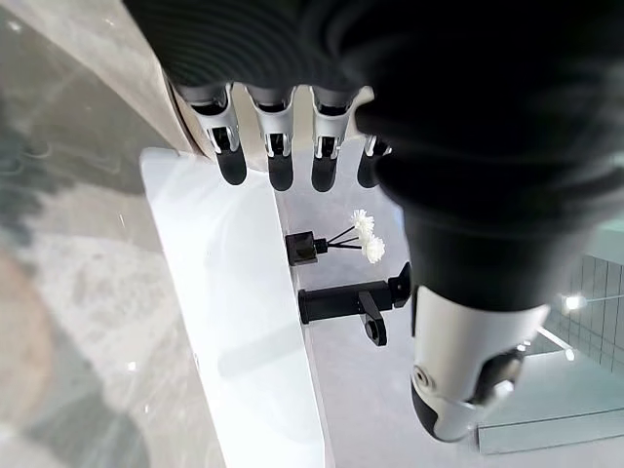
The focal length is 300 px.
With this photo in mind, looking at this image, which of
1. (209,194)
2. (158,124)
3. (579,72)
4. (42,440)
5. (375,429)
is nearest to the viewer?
(579,72)

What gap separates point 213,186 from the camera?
0.778ft

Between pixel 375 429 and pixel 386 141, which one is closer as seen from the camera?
pixel 386 141

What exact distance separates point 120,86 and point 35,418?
10.8 cm

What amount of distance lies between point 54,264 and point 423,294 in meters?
0.104

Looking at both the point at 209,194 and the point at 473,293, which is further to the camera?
the point at 209,194

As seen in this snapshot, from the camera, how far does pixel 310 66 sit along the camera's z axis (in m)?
0.057

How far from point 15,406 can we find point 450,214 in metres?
0.124

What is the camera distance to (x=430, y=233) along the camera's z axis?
7.2 cm

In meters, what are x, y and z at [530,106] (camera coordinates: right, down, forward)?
(0.033, -0.023, 0.047)

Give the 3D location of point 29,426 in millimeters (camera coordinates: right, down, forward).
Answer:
(-81, 49, 84)

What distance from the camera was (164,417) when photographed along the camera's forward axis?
4.07 inches

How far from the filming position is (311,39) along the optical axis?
0.166 ft

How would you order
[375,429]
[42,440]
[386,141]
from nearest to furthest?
[386,141] → [42,440] → [375,429]

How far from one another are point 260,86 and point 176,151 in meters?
0.106

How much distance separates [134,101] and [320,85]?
8.8 cm

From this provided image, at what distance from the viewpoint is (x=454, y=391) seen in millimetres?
95

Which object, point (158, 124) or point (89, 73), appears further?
point (158, 124)

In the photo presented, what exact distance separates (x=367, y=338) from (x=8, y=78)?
59.9cm

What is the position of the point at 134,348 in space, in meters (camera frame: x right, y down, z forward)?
(-0.059, 0.031, 0.097)

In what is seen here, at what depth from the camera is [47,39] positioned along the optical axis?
7.7 cm

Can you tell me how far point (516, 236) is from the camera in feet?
0.209

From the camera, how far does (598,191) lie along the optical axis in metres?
0.057
